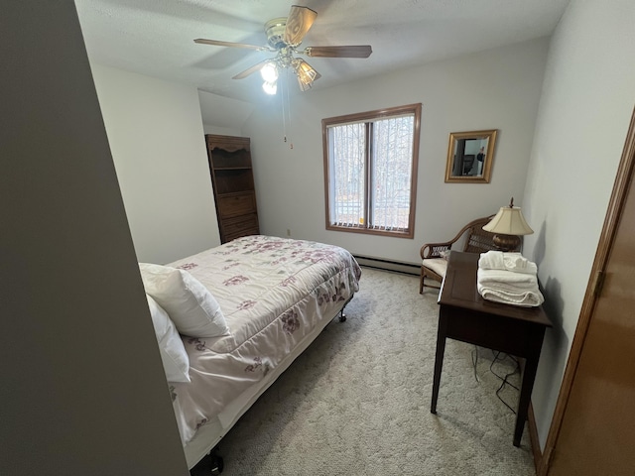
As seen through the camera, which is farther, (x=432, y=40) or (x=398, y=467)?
(x=432, y=40)

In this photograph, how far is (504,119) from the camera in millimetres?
2428

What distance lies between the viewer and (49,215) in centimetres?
43

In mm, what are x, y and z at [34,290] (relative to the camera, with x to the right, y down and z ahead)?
(-475, 87, 415)

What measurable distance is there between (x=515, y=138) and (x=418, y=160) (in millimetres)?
901

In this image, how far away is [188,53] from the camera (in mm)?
2234

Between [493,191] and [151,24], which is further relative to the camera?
[493,191]

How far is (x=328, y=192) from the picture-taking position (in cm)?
365

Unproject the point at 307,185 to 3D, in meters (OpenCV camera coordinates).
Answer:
(-0.16, -0.81, 3.83)

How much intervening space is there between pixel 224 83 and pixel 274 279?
8.55 feet

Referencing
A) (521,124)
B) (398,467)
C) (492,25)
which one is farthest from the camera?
(521,124)

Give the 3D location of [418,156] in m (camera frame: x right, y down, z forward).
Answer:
(1.18, -0.96, 2.91)

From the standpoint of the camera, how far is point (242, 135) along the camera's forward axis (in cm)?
427

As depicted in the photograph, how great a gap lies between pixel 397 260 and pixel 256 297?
2.34 m

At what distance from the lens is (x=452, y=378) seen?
1.72 metres

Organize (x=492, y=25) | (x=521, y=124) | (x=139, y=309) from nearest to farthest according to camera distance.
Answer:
(x=139, y=309) < (x=492, y=25) < (x=521, y=124)

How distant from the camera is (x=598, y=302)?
867 millimetres

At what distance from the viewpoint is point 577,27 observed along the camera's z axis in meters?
1.46

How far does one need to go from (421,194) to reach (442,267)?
3.09 ft

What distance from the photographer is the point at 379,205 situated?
340 cm

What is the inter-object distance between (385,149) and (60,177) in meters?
3.19

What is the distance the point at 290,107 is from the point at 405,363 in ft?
11.4

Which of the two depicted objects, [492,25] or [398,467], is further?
[492,25]
